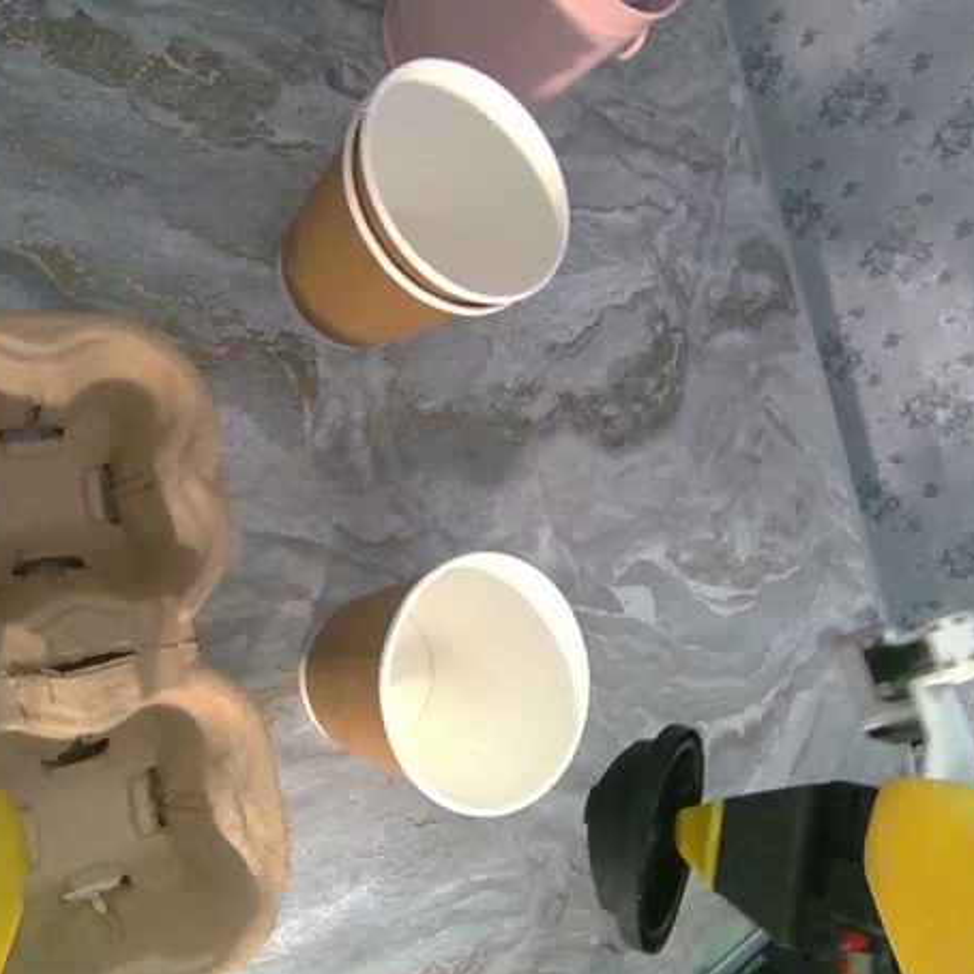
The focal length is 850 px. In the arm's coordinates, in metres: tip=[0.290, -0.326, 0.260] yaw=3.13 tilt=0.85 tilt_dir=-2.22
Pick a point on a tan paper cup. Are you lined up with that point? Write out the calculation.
Tan paper cup: pixel (449, 676)
Where the gripper would land, going straight down: (79, 742)
Gap right in the image ≈ 0.157 m
Gap up in the image ≈ 0.021 m
Image right, in the arm's axes = (cos(yaw), sin(yaw)) = (cos(3.13), sin(3.13)) = (-1.000, 0.012)
Image up, in the arm's axes = (-sin(yaw), cos(yaw)) = (-0.012, -1.000)
Move = gap right * image right + gap up * image up = 0.157 * (-1.000, 0.012) + 0.021 * (-0.012, -1.000) = (-0.157, -0.019) m
Goal = tip + move = (0.290, -0.326) + (-0.157, -0.019) = (0.133, -0.345) m
Distance to move = sqrt((-0.157)^2 + (-0.019)^2) = 0.158 m
Lined up (within 0.02 m)? 0.158 >= 0.02, so no
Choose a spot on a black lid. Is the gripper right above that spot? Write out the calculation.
Black lid: pixel (655, 781)
Where the gripper would land, going straight down: (79, 742)
Gap right in the image ≈ 0.202 m
Gap up in the image ≈ -0.020 m
Image right, in the arm's axes = (cos(yaw), sin(yaw)) = (cos(3.13), sin(3.13)) = (-1.000, 0.012)
Image up, in the arm's axes = (-sin(yaw), cos(yaw)) = (-0.012, -1.000)
Move = gap right * image right + gap up * image up = 0.202 * (-1.000, 0.012) + (-0.020) * (-0.012, -1.000) = (-0.202, 0.022) m
Goal = tip + move = (0.290, -0.326) + (-0.202, 0.022) = (0.088, -0.304) m
Distance to move = sqrt((-0.202)^2 + 0.022^2) = 0.203 m
Lined up (within 0.02 m)? 0.203 >= 0.02, so no
